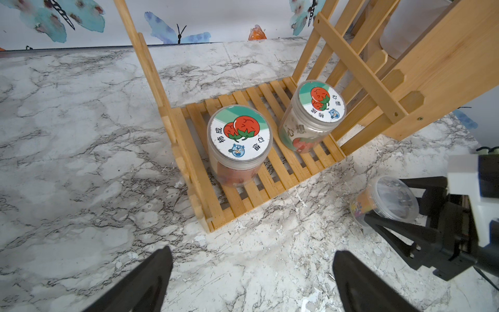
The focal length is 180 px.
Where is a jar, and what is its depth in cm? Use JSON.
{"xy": [240, 131], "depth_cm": 21.8}
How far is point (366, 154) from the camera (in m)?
0.388
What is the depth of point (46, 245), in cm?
22.3
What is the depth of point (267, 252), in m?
0.272
